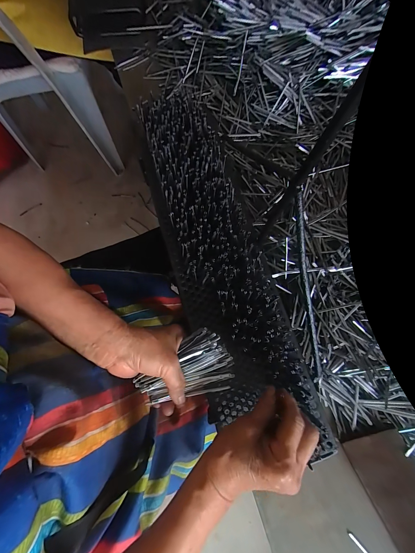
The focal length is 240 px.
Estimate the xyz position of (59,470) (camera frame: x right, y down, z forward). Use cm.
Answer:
(-12.9, 17.0, 21.3)

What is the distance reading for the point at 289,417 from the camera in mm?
248

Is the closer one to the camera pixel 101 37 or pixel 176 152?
pixel 176 152

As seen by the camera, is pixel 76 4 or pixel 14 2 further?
pixel 14 2

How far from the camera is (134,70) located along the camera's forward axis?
1.905 feet

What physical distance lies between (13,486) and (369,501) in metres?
0.464

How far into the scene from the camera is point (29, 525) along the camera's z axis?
16.3 cm

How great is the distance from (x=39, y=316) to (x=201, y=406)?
0.292 m

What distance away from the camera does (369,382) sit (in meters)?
0.379

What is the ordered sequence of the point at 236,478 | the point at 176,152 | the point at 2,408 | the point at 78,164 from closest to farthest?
1. the point at 2,408
2. the point at 236,478
3. the point at 176,152
4. the point at 78,164

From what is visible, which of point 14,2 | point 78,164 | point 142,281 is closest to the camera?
point 142,281

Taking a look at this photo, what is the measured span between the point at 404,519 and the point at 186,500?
1.152 ft

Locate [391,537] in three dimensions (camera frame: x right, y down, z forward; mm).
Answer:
(265, 377, 352)

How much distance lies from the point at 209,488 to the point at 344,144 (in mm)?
619

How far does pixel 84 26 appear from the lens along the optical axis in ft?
1.706

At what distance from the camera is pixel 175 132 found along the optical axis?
0.399 meters

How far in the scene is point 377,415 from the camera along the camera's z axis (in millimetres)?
394

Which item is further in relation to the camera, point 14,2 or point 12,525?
point 14,2

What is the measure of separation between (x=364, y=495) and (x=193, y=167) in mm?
561

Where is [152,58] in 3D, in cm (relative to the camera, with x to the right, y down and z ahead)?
(-13.5, -54.2, 60.4)

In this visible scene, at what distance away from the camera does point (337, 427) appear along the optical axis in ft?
1.303

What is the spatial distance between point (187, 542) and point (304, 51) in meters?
0.803

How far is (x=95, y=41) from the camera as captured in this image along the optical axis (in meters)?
0.542
